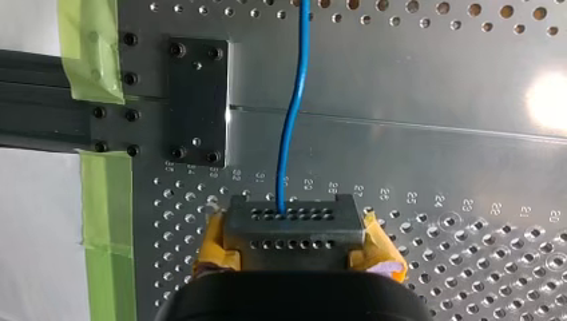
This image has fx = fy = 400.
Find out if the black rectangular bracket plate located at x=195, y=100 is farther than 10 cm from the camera Yes.
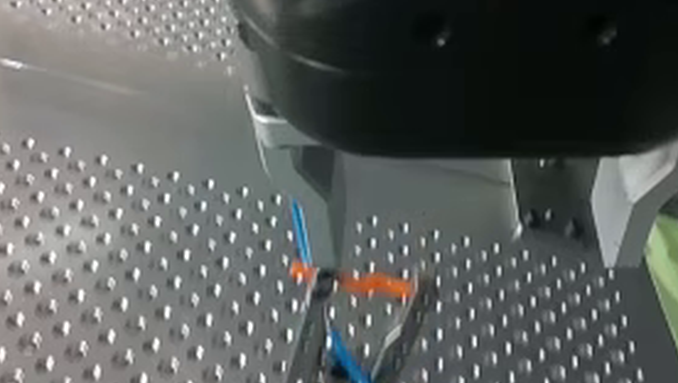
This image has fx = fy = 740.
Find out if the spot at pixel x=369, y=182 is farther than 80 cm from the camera No.
